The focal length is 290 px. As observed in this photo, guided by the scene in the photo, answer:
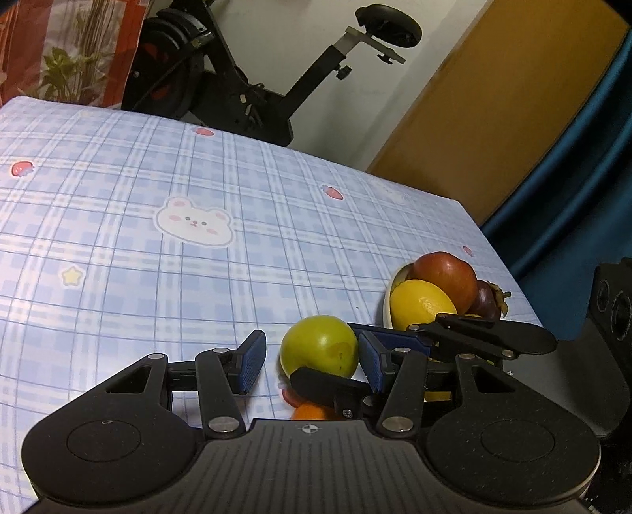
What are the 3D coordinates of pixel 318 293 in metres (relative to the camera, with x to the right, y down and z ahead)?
(0.006, 0.022, 0.235)

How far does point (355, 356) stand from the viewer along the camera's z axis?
15.6cm

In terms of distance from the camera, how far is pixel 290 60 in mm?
978

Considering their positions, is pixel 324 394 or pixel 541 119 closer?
pixel 324 394

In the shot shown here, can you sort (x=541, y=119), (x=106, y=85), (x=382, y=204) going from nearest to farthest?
1. (x=382, y=204)
2. (x=541, y=119)
3. (x=106, y=85)

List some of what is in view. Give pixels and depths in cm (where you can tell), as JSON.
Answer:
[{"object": "blue plaid tablecloth", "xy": [158, 277], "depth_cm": 17.5}, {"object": "exercise bike", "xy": [245, 79]}, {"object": "green fruit", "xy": [320, 346], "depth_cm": 14.8}, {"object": "dark mangosteen", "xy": [488, 301], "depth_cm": 25.7}]

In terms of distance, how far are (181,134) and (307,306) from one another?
24.3 centimetres

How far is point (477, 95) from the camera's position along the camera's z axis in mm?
462

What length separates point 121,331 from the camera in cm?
14.1

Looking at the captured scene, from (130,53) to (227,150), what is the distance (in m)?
0.818

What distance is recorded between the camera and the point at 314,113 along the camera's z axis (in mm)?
1126

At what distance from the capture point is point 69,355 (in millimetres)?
115

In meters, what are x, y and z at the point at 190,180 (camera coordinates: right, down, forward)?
(-0.111, -0.078, 0.249)

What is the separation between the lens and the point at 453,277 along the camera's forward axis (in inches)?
9.33

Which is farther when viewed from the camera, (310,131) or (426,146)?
(310,131)

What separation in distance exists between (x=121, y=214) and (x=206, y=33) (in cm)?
91.0

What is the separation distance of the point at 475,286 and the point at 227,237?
224 mm

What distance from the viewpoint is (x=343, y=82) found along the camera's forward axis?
102.3 cm
